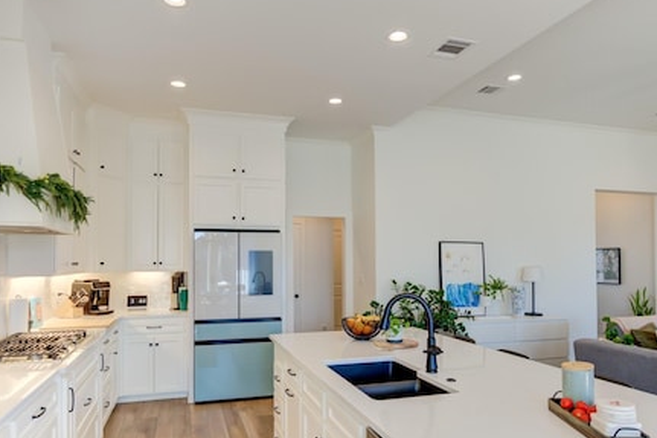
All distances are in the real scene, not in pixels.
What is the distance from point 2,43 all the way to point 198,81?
1.59 metres

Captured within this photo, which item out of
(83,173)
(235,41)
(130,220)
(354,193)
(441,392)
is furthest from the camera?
(354,193)

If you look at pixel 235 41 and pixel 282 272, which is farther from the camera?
pixel 282 272

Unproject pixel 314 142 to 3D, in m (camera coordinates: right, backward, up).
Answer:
(-0.19, -5.77, 0.99)

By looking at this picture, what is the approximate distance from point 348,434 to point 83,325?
2857mm

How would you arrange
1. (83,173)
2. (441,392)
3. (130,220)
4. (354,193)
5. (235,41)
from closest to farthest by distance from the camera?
1. (441,392)
2. (235,41)
3. (83,173)
4. (130,220)
5. (354,193)

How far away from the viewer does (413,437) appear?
1310 mm

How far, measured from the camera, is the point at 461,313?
5.29 m

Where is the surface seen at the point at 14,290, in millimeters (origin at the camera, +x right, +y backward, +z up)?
(-2434, -3220, -560)

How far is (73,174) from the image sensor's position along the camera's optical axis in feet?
11.9

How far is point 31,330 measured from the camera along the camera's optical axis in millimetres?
3185

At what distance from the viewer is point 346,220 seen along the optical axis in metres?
5.87

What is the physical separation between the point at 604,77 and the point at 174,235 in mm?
4820

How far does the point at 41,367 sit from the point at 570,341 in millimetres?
6041

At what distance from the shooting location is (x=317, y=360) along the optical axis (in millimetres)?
2305

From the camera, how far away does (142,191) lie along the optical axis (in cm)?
482

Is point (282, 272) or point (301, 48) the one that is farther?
point (282, 272)

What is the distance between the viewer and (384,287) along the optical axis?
5.09 meters

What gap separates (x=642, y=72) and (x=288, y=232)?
13.4 feet

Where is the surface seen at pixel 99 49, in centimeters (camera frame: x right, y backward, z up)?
(-173, -332, 127)

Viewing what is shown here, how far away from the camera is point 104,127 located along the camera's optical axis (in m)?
4.57

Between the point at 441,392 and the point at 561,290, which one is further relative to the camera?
the point at 561,290

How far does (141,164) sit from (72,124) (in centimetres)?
115
